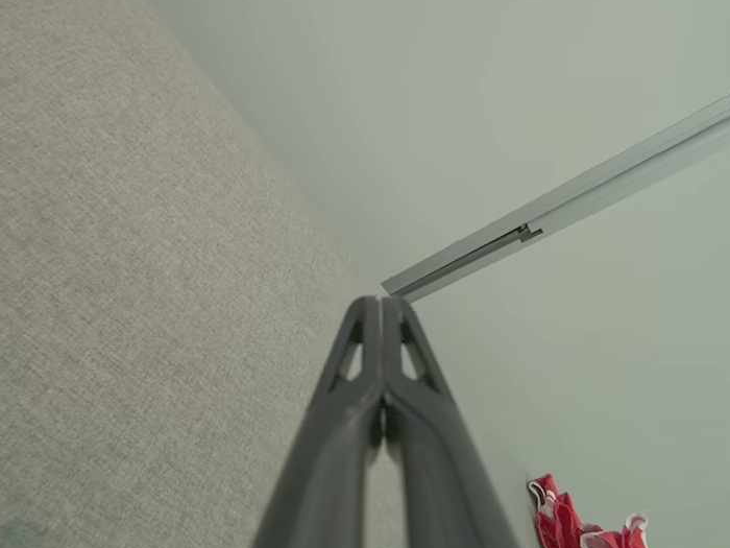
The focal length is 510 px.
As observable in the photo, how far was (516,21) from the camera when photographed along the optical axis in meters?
0.612

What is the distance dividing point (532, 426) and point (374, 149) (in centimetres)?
62.1

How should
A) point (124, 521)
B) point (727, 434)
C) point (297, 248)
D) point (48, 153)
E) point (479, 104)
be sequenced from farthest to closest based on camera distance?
point (727, 434) > point (479, 104) > point (297, 248) > point (48, 153) > point (124, 521)

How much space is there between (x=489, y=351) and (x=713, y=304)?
1.225 ft

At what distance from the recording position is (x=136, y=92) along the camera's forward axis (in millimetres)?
303

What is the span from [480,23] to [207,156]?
439 millimetres

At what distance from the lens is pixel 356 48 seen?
643 millimetres

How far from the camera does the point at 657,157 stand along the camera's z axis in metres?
0.693

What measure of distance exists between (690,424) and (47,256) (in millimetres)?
1082

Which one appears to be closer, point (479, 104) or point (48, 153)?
point (48, 153)

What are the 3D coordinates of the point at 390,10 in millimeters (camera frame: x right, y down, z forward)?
(31, -320, 618)

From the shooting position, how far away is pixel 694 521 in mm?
1068

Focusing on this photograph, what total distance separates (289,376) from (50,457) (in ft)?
0.434

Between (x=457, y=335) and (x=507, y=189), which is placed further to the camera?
(x=457, y=335)

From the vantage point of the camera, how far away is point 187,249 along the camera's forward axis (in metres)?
0.267

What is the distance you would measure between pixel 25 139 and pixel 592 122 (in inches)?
25.67

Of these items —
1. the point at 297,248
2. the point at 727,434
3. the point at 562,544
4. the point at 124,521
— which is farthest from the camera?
the point at 727,434

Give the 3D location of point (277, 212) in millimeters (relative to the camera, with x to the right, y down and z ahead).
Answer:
(-63, -45, 380)

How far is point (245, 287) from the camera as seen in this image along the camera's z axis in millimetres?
293

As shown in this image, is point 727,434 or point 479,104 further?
point 727,434

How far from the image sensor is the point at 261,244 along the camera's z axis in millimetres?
330

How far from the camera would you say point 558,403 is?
941mm

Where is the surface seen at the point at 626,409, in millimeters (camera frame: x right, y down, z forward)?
(491, 255, 931)
